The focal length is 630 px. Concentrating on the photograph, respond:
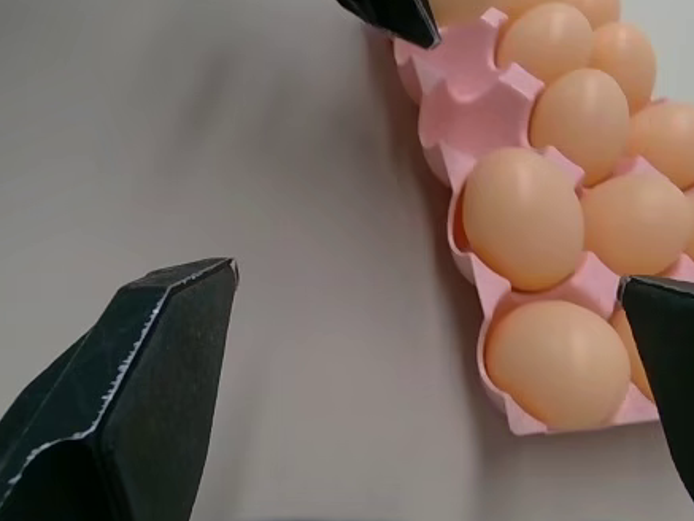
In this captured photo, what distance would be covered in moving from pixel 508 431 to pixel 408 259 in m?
0.069

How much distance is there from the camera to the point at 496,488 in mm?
191

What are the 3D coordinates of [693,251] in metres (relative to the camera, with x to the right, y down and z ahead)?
(0.132, -0.003, 0.230)

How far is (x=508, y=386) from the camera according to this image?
0.186 meters

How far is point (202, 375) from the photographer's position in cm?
8.9

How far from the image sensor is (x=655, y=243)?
214 mm

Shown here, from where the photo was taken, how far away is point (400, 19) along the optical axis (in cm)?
17.9

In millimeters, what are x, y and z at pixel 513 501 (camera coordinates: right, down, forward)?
(51, 74, 190)

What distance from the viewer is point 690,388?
0.081 meters

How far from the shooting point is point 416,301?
0.221 meters

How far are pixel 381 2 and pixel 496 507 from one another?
0.499ft

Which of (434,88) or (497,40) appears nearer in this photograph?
(434,88)

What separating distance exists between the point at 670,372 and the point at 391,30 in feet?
0.438

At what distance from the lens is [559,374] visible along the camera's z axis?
17.9cm

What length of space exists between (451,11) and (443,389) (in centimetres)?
12.0

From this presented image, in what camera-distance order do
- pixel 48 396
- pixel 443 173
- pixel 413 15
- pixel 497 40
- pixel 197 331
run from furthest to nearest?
pixel 497 40 > pixel 443 173 > pixel 413 15 > pixel 197 331 > pixel 48 396

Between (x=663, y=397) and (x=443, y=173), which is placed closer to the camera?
(x=663, y=397)

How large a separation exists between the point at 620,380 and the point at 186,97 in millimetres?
180

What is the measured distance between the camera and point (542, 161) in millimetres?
209

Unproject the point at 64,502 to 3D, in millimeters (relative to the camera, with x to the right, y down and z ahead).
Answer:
(-26, 22, 60)

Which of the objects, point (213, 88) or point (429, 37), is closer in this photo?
point (429, 37)

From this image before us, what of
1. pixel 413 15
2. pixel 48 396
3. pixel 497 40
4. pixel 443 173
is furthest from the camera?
pixel 497 40

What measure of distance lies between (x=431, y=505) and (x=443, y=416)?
0.093 ft
